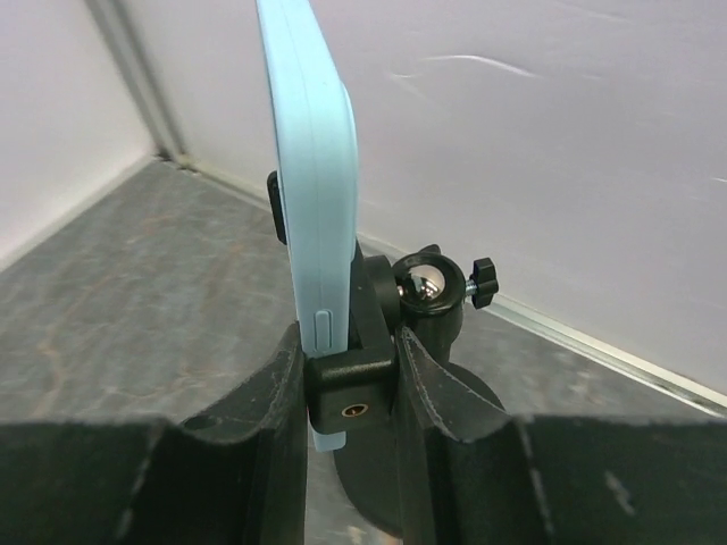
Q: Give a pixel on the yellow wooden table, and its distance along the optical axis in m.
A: Yellow wooden table not visible.
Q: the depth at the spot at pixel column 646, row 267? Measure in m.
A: 0.293 m.
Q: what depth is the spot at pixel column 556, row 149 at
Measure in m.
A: 0.274 m.
